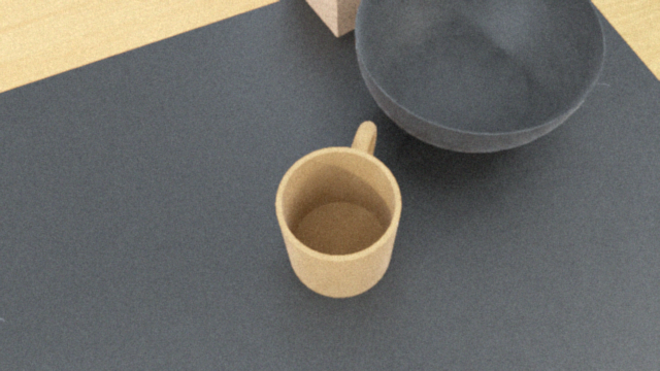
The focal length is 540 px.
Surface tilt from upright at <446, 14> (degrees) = 38°
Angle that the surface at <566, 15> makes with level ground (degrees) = 75°
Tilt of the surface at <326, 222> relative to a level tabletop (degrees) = 0°
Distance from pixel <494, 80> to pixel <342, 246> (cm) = 18 cm
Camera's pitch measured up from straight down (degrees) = 26°
